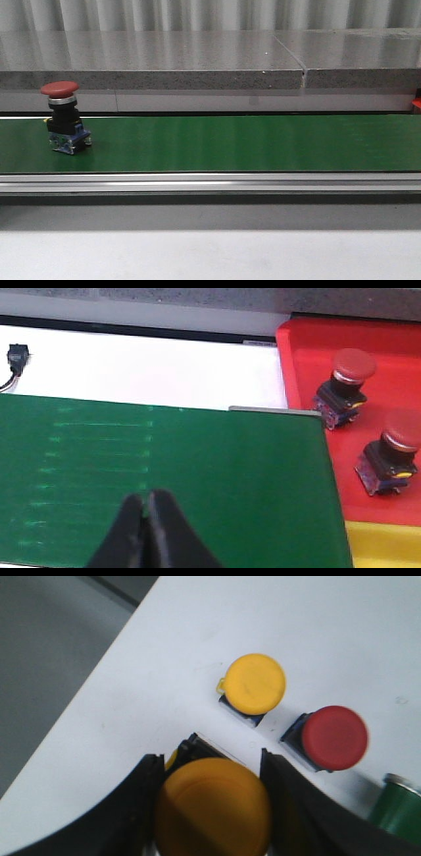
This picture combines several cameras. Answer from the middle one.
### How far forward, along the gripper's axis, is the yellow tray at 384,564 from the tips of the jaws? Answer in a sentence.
To be level with the yellow tray at 384,564, the gripper must still advance 20.7 cm.

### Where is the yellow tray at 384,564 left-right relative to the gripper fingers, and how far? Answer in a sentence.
Seen from the wrist camera, the yellow tray at 384,564 is offset from the fingertips by 18.4 cm to the right.

